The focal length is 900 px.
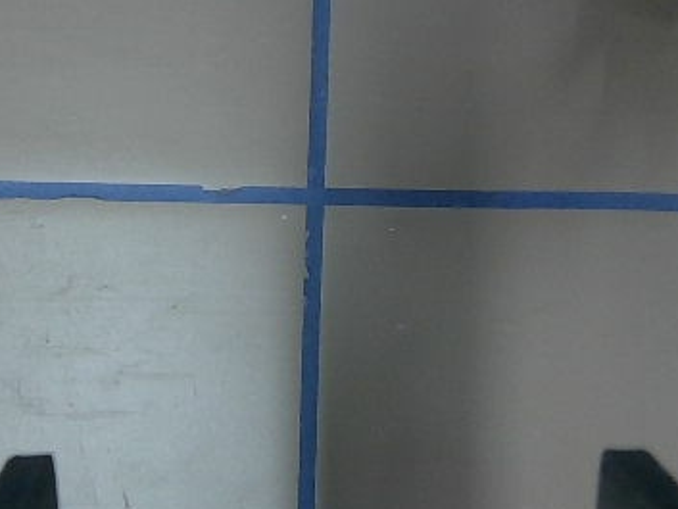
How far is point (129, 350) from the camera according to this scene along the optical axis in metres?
0.507

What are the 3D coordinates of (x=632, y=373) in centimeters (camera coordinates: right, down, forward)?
(16.7, 6.8, 53.0)

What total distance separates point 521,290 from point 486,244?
0.033m

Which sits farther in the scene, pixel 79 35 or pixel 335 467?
pixel 335 467

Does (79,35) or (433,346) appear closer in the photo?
(79,35)

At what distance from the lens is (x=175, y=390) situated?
51.1 centimetres

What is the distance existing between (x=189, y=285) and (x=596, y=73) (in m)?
0.256

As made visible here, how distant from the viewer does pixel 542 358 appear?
525mm

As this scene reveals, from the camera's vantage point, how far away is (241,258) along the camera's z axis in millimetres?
507

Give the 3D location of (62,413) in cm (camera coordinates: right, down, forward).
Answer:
(-16.0, 9.2, 50.8)

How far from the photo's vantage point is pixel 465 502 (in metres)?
0.530

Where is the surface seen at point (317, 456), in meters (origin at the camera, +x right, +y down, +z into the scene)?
(-0.012, 0.117, 0.521)

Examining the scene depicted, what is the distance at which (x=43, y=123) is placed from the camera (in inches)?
19.33

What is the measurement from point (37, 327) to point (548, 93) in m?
0.316

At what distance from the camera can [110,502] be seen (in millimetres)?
515

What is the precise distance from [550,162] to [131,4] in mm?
249

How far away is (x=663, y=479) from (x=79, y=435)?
1.408ft

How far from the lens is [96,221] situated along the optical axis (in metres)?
0.499

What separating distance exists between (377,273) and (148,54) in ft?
0.581

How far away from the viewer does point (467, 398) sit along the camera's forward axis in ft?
1.720

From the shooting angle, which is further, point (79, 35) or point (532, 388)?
point (532, 388)
